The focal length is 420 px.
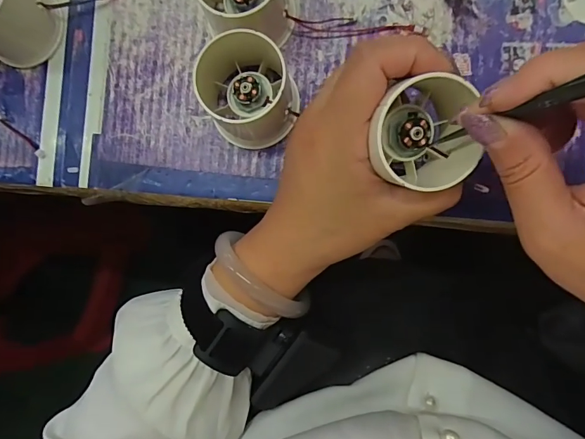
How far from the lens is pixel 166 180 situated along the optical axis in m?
0.28

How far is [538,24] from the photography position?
0.846 feet

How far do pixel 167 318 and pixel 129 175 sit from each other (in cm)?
10.0

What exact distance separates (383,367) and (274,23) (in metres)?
0.23

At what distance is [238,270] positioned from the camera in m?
0.24

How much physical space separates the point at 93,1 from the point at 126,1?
0.02m

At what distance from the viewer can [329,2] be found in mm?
271

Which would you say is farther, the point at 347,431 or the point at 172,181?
the point at 172,181

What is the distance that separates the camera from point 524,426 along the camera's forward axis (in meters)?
0.26

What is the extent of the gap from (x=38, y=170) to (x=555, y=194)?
0.995ft

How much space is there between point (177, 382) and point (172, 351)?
0.70 inches

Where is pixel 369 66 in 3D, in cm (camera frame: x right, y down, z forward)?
(3.2, -6.5, 18.0)

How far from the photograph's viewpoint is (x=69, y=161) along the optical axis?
0.28 meters

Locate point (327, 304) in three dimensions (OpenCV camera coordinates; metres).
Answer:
(0.028, 0.071, 0.350)

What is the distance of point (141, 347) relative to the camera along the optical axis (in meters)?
0.25

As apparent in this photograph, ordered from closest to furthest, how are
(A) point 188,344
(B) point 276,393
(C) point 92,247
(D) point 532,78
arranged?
(D) point 532,78 → (A) point 188,344 → (B) point 276,393 → (C) point 92,247

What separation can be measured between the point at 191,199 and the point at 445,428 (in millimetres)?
200

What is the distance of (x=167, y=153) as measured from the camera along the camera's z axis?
0.908ft

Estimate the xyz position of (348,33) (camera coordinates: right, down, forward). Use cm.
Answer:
(3.5, -11.7, 26.8)

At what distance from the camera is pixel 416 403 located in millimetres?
281

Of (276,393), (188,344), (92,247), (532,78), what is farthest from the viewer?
(92,247)

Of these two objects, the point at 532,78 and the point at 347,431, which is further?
the point at 347,431

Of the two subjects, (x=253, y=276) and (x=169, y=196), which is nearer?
(x=253, y=276)
